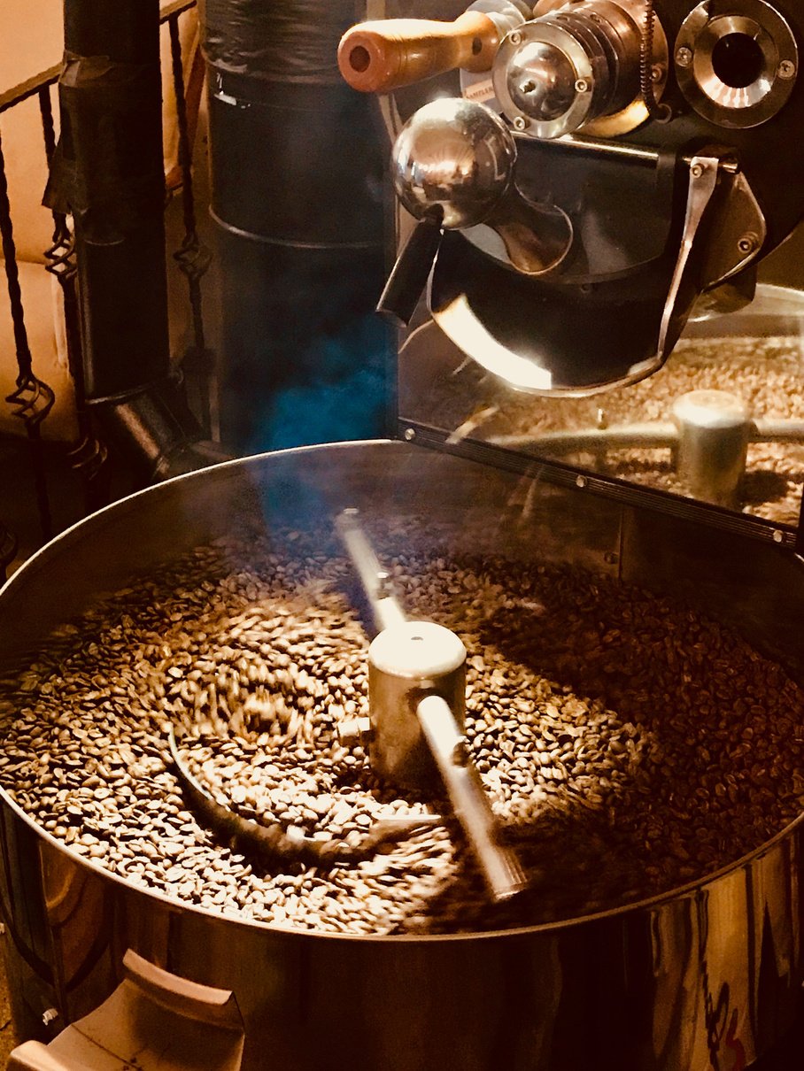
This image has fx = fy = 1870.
Operator: Determine whether the central metal hub at pixel (403, 692) is narrower than 0.036 metres.
A. No
B. Yes
Robot: A. No
Operator: Could you tell me whether the wooden handle would fit into a gap 0.068 metres wide?
A. No
B. Yes
Robot: B. Yes
Operator: Report the longest visible dimension of the wooden handle.
A. 0.2 metres
B. 0.1 metres
C. 0.3 metres
Robot: B. 0.1 metres
Operator: How far is the metal rod at pixel (469, 798) from the central metal hub at pixel (403, 692)?
Robot: 0.1 metres
Operator: Give me the range from the camera to the wooden handle.
A. 0.3 metres
B. 0.7 metres
C. 2.6 metres
D. 1.3 metres
Robot: D. 1.3 metres
